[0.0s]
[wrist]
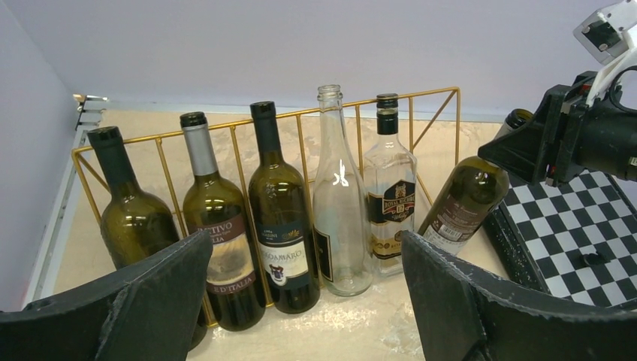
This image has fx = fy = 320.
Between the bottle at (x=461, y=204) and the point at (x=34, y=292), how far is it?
62.7 centimetres

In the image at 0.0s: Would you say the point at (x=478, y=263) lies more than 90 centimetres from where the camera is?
No

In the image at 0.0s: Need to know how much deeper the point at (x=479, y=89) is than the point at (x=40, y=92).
18.2 centimetres

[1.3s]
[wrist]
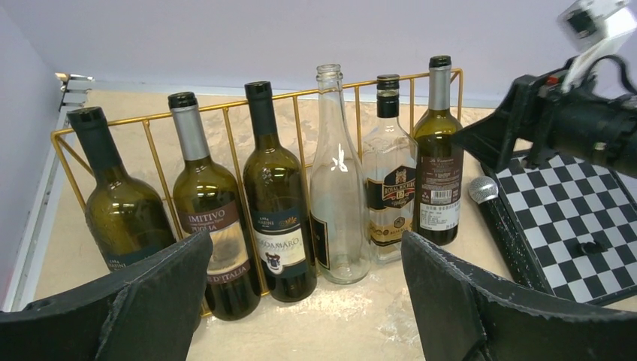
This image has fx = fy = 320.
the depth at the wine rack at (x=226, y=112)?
37.0 centimetres

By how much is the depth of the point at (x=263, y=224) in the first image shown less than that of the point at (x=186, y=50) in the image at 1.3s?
16.9 centimetres

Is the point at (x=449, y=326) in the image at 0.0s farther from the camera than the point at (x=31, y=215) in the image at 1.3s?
No

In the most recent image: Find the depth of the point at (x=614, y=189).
67.8 centimetres

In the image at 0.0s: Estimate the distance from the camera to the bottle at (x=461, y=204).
43.3 centimetres

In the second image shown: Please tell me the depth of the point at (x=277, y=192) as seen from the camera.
37.9 centimetres

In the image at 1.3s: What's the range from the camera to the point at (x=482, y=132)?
35.6 centimetres

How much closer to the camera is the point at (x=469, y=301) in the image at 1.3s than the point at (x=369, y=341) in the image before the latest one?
41.9 centimetres

